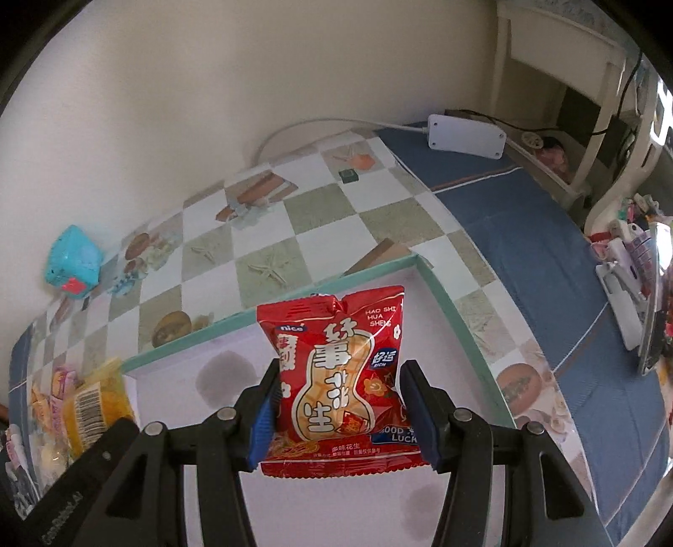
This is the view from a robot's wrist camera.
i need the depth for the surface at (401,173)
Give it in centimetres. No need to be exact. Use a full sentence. Relative to the camera, the surface at (401,173) sits at a depth of 28 cm.
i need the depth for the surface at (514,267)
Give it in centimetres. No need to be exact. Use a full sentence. Relative to the camera, the surface at (514,267) sits at a depth of 21 cm.
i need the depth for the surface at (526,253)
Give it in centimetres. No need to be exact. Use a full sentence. Relative to the camera, the surface at (526,253) sits at a depth of 21 cm.
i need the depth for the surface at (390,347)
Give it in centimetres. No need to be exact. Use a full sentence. Relative to the camera, the surface at (390,347) sits at a depth of 10 cm.
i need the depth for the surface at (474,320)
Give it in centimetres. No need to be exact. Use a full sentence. Relative to the camera, the surface at (474,320) sits at a depth of 19 cm.
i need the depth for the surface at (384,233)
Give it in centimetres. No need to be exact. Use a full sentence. Relative to the camera, the surface at (384,233) sits at a depth of 24 cm.
